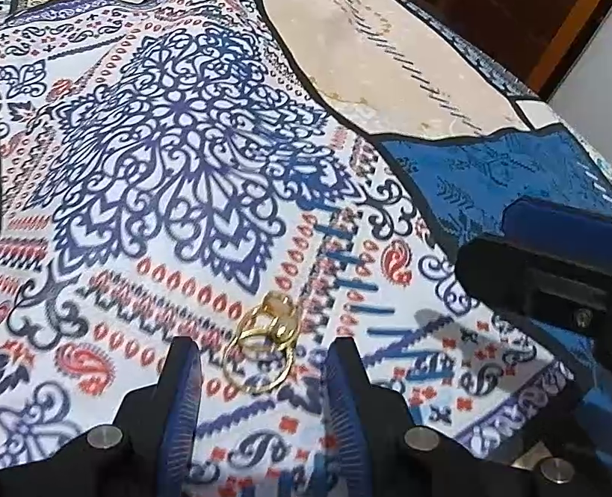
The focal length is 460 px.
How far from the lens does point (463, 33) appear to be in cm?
189.4

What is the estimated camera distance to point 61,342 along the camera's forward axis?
0.366 feet

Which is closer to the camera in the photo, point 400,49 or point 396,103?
point 396,103

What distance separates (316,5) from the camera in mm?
287

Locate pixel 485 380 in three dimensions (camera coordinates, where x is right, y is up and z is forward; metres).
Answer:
(0.055, -0.040, 0.129)

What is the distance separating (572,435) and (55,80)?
0.274 meters

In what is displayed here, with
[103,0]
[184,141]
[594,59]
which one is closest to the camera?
[184,141]

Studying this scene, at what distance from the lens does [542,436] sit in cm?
11.2

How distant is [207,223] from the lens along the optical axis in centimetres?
14.2

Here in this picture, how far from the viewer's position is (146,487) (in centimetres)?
6.7

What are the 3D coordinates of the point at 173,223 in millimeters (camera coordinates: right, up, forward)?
(-41, 8, 139)

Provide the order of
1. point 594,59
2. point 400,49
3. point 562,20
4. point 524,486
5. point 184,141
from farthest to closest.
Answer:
1. point 562,20
2. point 594,59
3. point 400,49
4. point 184,141
5. point 524,486

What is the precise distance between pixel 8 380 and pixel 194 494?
0.059 metres

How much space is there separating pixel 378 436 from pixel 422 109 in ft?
0.711

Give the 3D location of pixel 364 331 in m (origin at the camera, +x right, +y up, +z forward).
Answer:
(0.018, -0.026, 0.141)

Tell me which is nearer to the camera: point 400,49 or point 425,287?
point 425,287

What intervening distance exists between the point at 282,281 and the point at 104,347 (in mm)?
57

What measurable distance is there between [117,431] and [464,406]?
3.68 inches

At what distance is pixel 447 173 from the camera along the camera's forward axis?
199 millimetres

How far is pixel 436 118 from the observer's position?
0.838 feet

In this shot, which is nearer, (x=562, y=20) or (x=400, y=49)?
(x=400, y=49)

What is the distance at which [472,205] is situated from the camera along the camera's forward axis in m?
0.190

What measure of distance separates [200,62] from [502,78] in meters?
0.258
